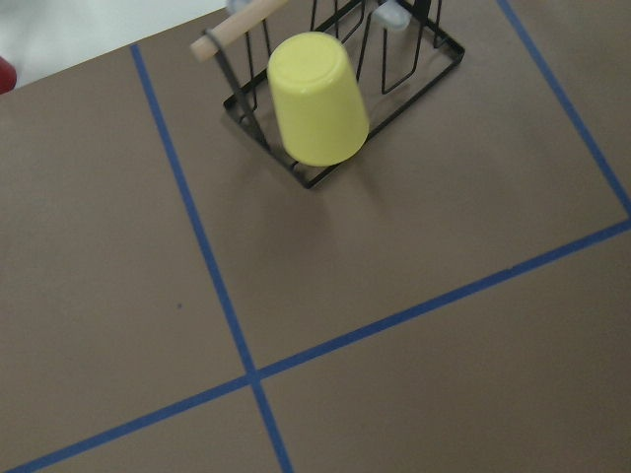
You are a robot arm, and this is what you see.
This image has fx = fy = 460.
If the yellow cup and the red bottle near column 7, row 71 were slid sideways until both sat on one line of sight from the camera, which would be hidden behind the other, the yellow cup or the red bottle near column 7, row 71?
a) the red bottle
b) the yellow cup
a
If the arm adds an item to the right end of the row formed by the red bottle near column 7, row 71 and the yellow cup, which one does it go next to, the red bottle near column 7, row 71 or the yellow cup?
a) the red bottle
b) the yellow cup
b
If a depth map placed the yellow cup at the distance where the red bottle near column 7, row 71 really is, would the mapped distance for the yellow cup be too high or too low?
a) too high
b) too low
a
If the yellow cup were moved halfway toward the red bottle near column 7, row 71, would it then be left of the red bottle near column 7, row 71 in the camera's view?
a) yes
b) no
b
